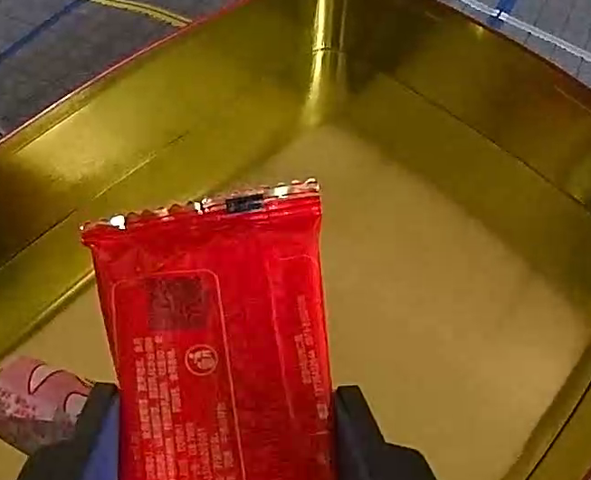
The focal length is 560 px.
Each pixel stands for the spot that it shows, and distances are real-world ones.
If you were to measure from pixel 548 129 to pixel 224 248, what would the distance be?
0.454ft

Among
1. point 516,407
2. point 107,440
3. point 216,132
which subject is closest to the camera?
point 107,440

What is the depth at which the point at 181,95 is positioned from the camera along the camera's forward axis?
0.652 feet

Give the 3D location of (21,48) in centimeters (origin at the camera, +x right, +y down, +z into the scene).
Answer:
(-14.4, -10.4, 25.9)

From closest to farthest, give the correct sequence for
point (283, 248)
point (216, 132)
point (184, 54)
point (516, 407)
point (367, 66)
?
point (283, 248) → point (516, 407) → point (184, 54) → point (216, 132) → point (367, 66)

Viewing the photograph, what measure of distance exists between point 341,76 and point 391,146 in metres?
0.05

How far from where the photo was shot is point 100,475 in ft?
0.28

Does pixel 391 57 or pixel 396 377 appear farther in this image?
pixel 391 57

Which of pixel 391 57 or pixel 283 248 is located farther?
pixel 391 57

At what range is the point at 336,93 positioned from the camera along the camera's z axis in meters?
0.24

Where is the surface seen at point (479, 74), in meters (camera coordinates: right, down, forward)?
(0.073, -0.064, 0.202)

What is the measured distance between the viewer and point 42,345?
166 mm

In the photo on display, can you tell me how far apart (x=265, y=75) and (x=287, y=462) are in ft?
0.55

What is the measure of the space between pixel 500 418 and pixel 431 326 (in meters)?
0.04

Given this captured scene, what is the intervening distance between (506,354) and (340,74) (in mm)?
140

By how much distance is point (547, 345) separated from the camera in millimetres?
171

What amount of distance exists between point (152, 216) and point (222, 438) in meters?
0.06

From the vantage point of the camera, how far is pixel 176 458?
0.10 metres

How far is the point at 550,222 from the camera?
19.9cm

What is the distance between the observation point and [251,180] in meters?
0.21

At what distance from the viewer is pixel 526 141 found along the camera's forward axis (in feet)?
0.68

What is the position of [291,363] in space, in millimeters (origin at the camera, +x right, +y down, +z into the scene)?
(-1, 26, 116)

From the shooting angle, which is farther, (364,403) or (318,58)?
(318,58)
